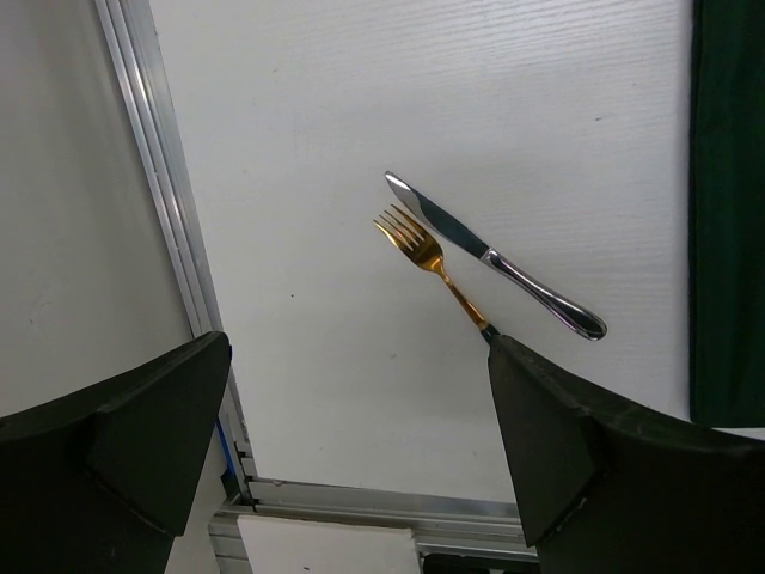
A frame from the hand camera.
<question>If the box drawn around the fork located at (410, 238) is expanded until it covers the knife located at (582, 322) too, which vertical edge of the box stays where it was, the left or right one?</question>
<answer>left</answer>
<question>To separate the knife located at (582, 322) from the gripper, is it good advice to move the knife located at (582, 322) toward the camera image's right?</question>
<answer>yes</answer>
